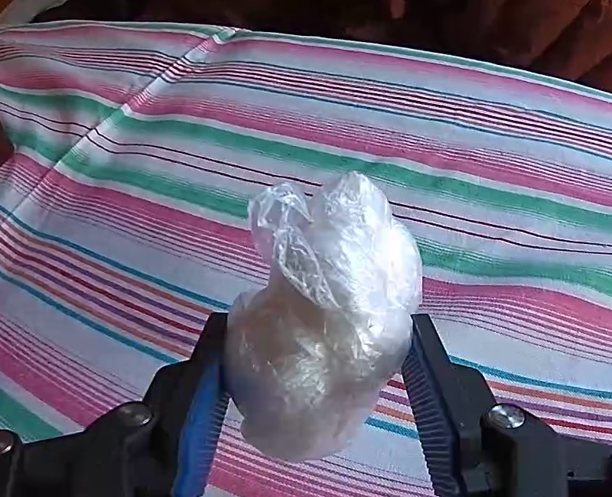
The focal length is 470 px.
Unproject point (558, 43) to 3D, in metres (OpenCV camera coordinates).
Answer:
(0.243, -0.192, 0.373)

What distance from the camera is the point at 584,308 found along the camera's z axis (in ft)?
0.578

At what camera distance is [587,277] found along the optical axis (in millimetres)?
186

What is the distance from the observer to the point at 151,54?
0.339m

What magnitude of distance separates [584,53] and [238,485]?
444mm

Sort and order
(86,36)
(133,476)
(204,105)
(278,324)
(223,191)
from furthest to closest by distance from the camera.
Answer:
(86,36), (204,105), (223,191), (278,324), (133,476)

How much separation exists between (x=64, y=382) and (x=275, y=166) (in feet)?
0.488

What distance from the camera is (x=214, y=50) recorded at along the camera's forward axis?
13.52 inches

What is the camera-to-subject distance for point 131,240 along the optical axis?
215 mm

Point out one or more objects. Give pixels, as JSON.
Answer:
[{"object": "crumpled clear plastic bag", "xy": [321, 318]}]

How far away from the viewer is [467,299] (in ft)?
0.607

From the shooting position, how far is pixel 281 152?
0.250 metres

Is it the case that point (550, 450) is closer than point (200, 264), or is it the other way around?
point (550, 450)

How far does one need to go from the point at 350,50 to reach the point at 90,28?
271 mm

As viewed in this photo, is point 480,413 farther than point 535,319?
No

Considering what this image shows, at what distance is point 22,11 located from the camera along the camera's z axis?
611mm

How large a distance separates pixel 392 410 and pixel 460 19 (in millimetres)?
413

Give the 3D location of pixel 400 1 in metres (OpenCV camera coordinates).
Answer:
(0.101, -0.262, 0.447)
